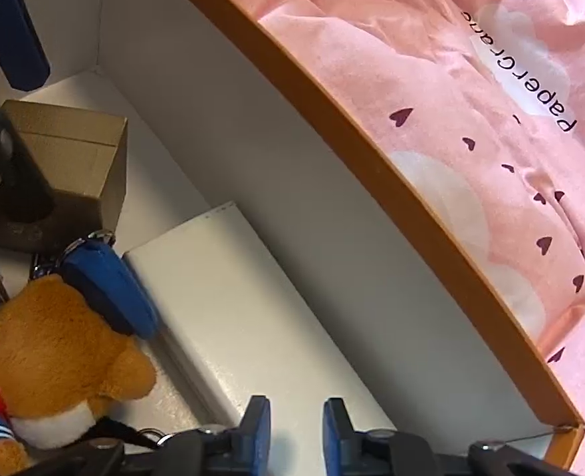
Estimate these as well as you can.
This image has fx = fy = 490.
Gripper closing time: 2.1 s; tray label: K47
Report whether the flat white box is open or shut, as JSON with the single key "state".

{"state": "shut"}

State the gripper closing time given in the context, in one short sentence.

The gripper closing time is 2.1 s.

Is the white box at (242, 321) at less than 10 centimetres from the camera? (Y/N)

N

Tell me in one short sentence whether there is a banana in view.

No, there is no banana in view.

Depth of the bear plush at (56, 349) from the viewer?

It's roughly 15.0 centimetres from the lens.

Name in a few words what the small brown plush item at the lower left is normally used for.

Play or decoration

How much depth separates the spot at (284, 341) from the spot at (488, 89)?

Looks like 16.2 centimetres.

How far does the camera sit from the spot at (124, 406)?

I'd say 19.9 centimetres.

